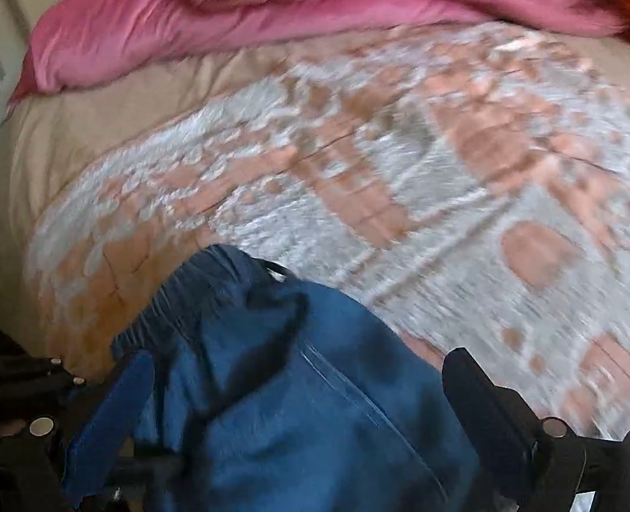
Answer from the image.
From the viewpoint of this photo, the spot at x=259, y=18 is 392 mm away.
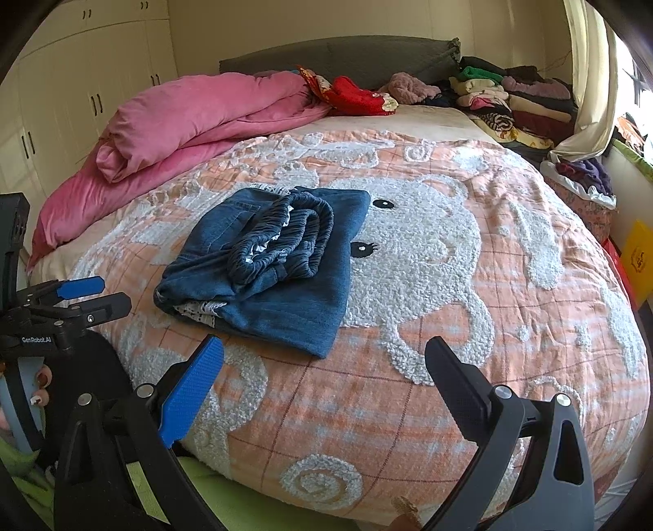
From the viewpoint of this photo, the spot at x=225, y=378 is 186 mm away.
